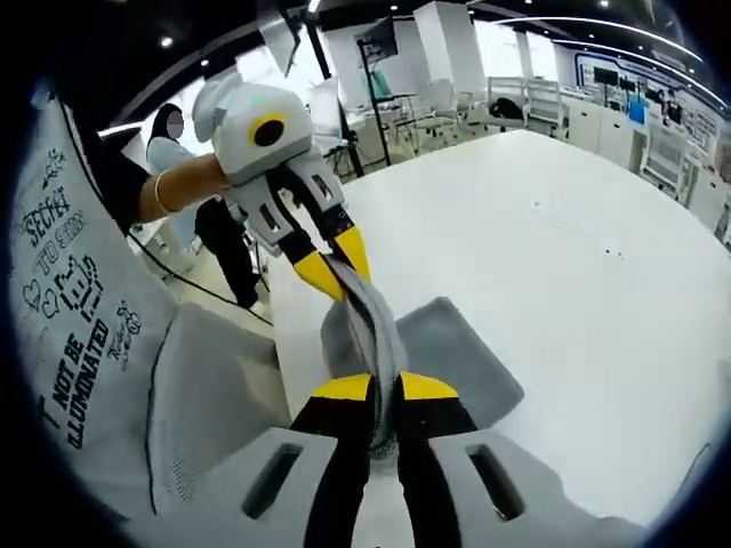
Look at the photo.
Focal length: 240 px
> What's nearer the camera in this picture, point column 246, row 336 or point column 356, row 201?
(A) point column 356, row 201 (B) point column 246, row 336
(B)
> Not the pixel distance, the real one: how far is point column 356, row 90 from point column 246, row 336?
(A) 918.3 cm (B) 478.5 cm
(B)
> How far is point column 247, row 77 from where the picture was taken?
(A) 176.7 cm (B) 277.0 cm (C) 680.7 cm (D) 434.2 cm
(B)
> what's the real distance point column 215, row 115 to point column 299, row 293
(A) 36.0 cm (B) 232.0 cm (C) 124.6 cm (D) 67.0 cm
(A)
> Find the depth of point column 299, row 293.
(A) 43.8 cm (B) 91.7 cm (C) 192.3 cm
(A)
